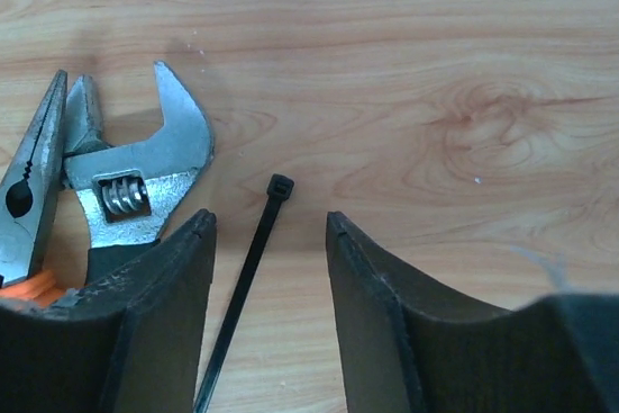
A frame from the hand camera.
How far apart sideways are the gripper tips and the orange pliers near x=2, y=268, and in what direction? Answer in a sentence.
The lateral shift required before the jaws line up with the orange pliers near x=2, y=268 is 0.078 m left.
